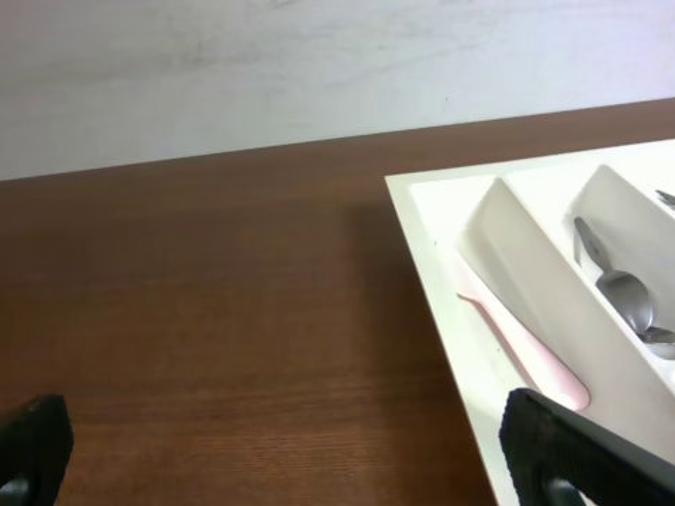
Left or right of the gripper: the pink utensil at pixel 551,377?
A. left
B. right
B. right
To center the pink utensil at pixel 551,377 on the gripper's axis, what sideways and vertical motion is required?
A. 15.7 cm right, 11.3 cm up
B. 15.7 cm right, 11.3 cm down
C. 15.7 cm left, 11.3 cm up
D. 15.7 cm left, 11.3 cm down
B. 15.7 cm right, 11.3 cm down
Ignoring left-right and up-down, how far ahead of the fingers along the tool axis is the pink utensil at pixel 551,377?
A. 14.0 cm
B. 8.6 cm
A. 14.0 cm
